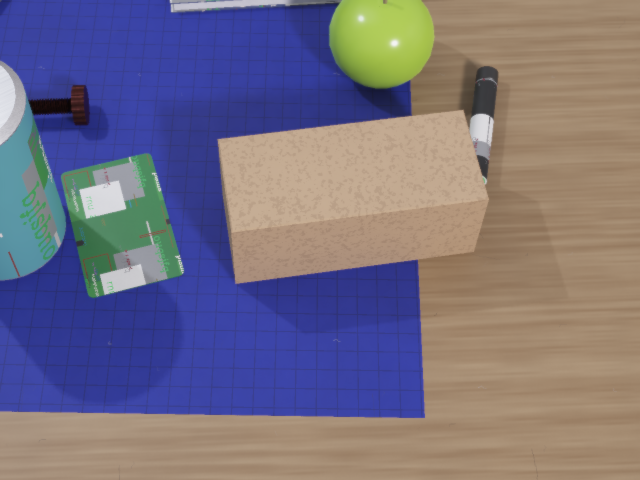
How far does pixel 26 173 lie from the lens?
556 mm

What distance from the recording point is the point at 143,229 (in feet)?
2.096

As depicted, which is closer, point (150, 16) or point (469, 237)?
point (469, 237)

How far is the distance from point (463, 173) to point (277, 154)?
10.0 centimetres

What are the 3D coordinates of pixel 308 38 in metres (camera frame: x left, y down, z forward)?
(0.007, -0.128, 0.715)

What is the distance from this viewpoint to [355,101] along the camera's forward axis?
690 mm

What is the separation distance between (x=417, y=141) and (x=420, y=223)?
45 millimetres

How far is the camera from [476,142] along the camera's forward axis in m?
0.661

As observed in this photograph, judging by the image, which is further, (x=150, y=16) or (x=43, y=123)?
(x=150, y=16)

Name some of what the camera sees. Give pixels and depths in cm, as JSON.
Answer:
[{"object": "bolt", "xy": [66, 105], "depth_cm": 66.4}, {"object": "marker", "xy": [483, 115], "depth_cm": 67.1}]

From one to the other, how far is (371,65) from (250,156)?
0.106 metres

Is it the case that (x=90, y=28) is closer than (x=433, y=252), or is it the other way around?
(x=433, y=252)

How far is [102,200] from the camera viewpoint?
0.648 meters

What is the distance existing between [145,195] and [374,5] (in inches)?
6.81

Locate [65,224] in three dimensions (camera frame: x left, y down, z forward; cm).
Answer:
(14.4, -0.9, 63.3)

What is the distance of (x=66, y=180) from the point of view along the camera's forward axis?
65.4 cm

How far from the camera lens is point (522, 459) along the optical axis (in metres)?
0.577

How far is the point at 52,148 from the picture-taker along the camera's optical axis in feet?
2.187
